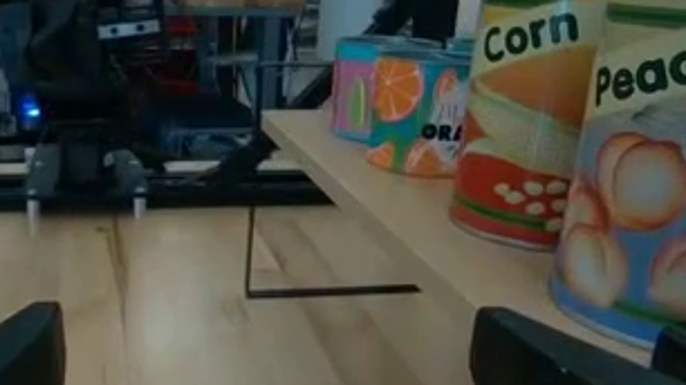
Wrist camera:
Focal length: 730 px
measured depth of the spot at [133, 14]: 0.561m
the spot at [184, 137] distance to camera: 2.716m
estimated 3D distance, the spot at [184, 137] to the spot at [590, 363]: 2.712m
